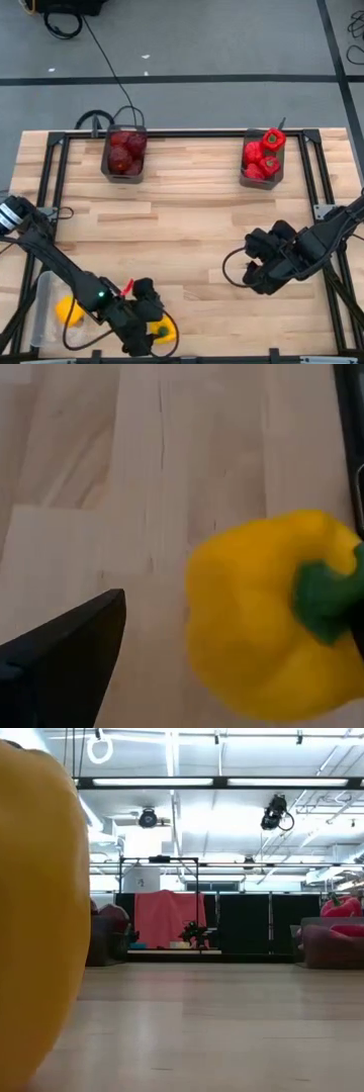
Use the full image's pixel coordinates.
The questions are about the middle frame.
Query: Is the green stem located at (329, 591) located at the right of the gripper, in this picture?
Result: Yes.
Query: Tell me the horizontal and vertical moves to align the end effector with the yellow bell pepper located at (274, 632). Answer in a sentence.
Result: Centering the claw on the yellow bell pepper located at (274, 632) means moving it 1 cm to the right and 0 cm down.
